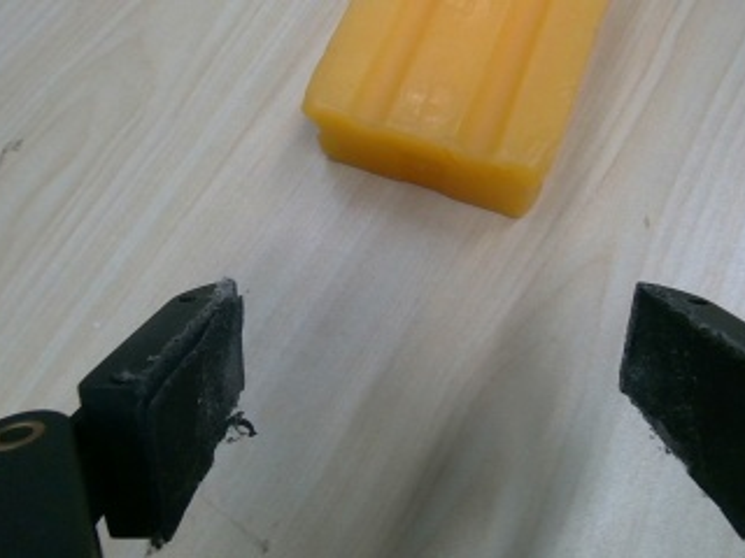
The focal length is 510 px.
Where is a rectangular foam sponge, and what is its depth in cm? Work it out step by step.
Pixel: (457, 89)
Edge pixels: (333, 36), (570, 112)
Size in pixels = sqrt((570 - 333)^2 + (112 - 36)^2) = 249 px
Actual size: about 7.0 cm
Depth = focal length * actual size / size in pixels = 510 * 7.0 / 249 = 14.3 cm
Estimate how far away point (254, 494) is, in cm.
14.1
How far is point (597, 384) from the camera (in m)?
0.140
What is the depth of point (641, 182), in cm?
15.5
